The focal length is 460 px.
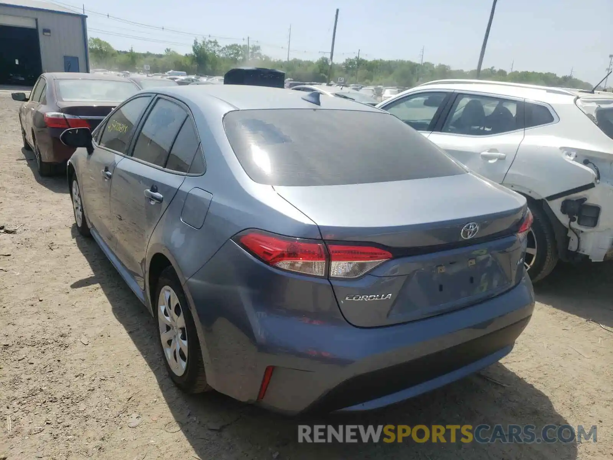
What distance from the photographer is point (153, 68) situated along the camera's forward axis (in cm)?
7044

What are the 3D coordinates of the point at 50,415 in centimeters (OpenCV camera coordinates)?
(-132, 95, 239)

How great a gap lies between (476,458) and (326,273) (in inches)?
50.2

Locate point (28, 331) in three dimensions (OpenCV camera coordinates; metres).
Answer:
(-1.86, 0.68, 3.11)

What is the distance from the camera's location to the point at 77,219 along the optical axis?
474 centimetres

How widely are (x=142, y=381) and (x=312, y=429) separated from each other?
104 centimetres

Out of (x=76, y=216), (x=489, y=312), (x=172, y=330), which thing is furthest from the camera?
(x=76, y=216)

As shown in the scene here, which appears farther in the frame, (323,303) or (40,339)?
(40,339)

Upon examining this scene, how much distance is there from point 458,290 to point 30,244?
4217mm

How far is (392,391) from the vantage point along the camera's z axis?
6.48ft

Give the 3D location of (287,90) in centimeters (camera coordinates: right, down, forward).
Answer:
(-13, -101, 334)

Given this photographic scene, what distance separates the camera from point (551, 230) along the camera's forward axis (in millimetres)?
3854

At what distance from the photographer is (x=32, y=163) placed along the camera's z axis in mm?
8172

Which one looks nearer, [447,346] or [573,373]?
[447,346]

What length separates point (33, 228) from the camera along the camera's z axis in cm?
501

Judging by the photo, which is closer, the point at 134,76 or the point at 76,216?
the point at 76,216

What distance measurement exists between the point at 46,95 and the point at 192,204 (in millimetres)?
6042

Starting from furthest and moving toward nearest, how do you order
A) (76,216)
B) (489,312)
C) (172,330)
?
(76,216)
(172,330)
(489,312)

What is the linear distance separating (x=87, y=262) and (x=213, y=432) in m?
2.58

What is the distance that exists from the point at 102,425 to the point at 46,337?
3.37 ft

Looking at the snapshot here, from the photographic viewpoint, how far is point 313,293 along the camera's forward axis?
1807 millimetres

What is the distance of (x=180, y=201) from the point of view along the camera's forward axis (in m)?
2.39

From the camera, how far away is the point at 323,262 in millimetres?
1792
